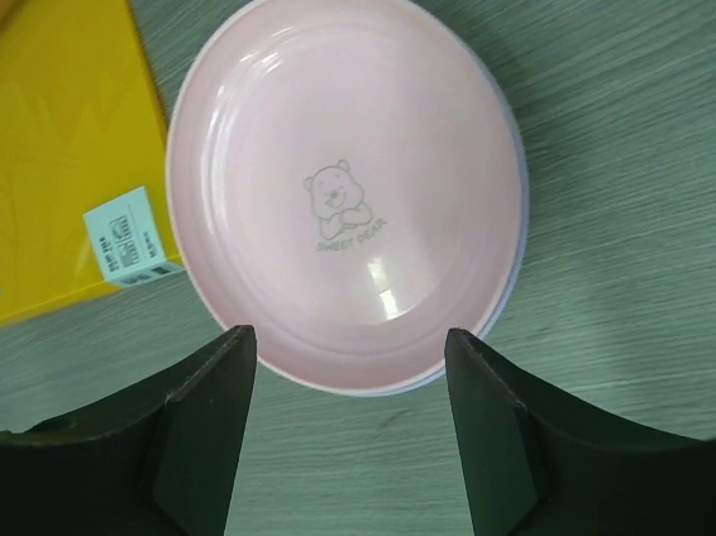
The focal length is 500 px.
At what distance from the camera does the point at (582, 363) appear in centimeters? Leave out the unit.
Answer:
24.5
Can you measure the point at (582, 363) to the point at (673, 17) in centimeters? Leave out the unit.
Answer:
15.7
Camera distance of the point at (456, 522) in centimeters? Leave out the unit.
Answer:
30.1
